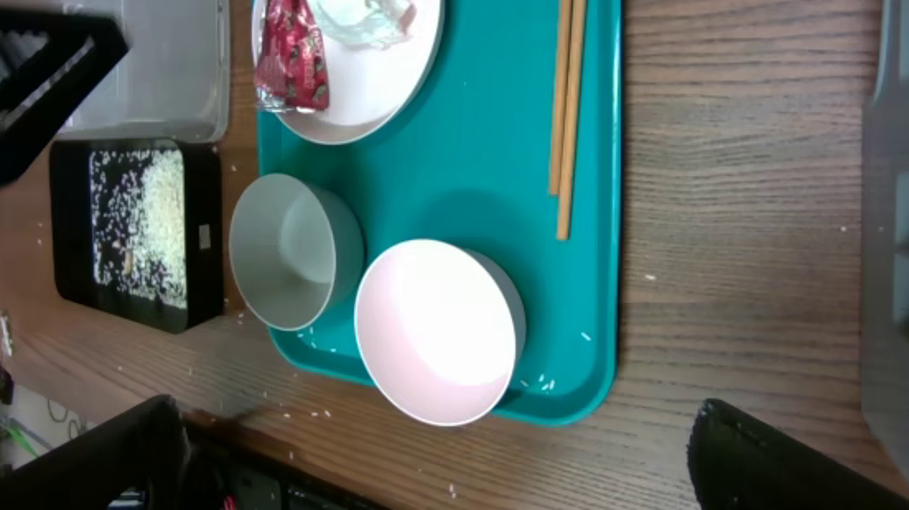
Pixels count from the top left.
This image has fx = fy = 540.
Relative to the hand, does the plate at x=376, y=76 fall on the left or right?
left
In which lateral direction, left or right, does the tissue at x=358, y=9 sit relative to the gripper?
left
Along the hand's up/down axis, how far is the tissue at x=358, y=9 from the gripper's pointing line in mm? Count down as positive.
-59
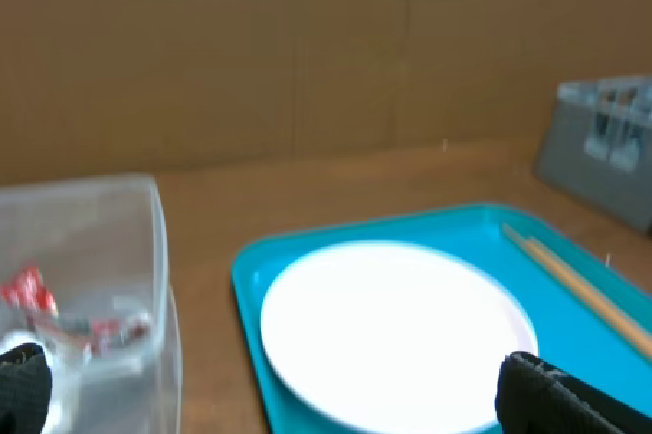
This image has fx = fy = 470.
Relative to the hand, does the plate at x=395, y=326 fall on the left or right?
right
